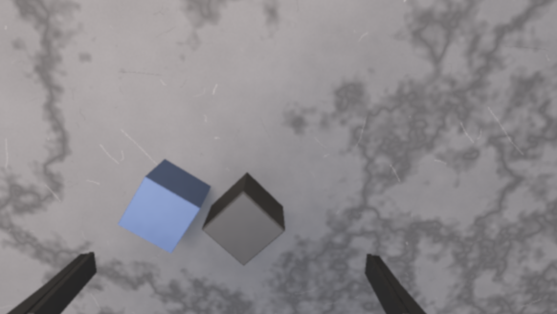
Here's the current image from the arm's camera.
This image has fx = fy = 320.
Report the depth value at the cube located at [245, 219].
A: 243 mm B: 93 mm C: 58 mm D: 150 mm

D

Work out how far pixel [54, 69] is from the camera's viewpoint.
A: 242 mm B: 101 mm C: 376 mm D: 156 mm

D

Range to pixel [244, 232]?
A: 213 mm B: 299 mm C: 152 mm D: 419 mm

C

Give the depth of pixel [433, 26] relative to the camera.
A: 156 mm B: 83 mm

A

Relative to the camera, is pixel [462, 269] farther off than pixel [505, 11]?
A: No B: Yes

B

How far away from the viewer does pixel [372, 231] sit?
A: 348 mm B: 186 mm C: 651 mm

B

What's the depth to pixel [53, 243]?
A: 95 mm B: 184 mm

B

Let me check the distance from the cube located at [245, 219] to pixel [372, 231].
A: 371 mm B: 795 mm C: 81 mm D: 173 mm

C

